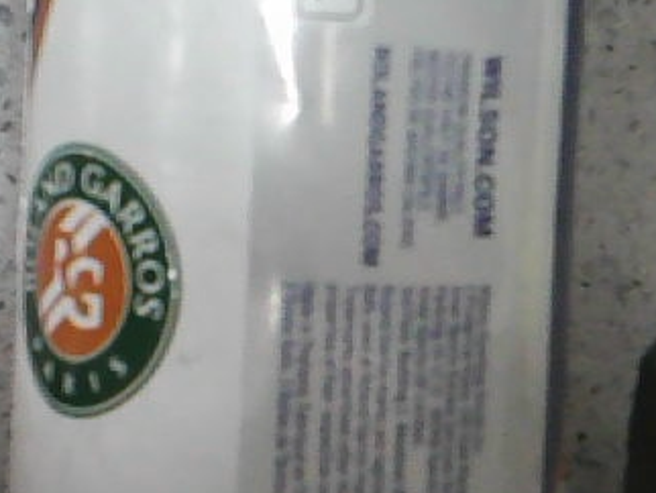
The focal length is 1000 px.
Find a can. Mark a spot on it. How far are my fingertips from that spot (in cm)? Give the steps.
Where the fingertips would meet: at (306, 443), depth ~ 11.7 cm
Can: at (288, 108), depth ~ 10.1 cm
Forward = object depth - fingertip depth = 10.1 - 11.7 = -1.6 cm
Right of the fingertips ~ -0.2 cm
Down from the fingertips ~ -3.8 cm
Distance = sqrt(forward**2 + right**2 + down**2) = sqrt((-1.6)**2 + (-0.2)**2 + (-3.8)**2) = 4.1 cm
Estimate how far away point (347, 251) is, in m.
0.10
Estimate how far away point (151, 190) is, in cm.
10.4
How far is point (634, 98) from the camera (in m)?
0.18
